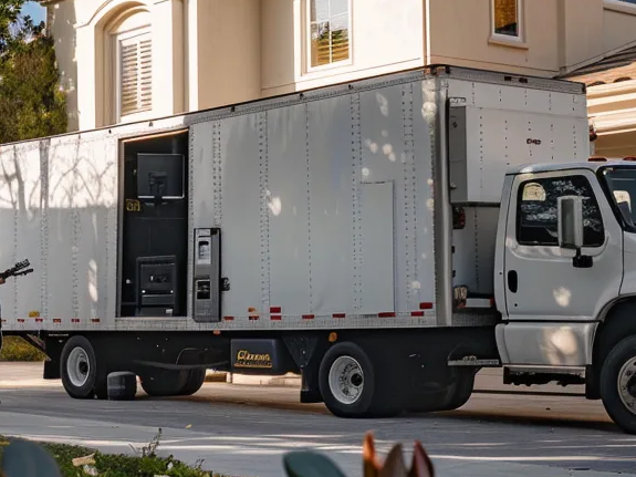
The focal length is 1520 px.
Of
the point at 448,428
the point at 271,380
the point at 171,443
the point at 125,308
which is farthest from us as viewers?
the point at 271,380

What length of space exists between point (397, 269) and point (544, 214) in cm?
154

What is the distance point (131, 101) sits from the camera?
25.6 metres

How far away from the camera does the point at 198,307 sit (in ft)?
56.7

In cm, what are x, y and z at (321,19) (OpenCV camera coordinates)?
(4, -337, 2360)

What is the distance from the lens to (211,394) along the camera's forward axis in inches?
781

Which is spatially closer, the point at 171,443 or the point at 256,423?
the point at 171,443

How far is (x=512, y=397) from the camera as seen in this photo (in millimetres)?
19563

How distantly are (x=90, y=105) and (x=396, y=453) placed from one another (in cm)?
2478

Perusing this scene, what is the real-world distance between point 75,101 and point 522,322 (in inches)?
531

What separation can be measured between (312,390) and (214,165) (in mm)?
2893

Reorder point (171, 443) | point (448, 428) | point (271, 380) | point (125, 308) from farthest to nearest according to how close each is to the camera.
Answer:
1. point (271, 380)
2. point (125, 308)
3. point (448, 428)
4. point (171, 443)

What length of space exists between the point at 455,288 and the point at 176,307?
4.10 metres

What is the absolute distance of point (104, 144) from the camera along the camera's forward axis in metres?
18.3

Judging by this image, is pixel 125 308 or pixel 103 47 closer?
pixel 125 308

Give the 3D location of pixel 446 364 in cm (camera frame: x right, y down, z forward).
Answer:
(126, 125, 1529)

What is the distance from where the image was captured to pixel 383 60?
73.8ft

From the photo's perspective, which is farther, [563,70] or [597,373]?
[563,70]

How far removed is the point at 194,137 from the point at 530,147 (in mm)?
4026

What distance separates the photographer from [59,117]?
26.3m

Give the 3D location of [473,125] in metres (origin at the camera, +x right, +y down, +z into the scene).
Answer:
(1.49, -1.09, 14.97)

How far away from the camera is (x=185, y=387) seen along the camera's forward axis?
19.1 meters

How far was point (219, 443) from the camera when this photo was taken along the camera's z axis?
1198 centimetres
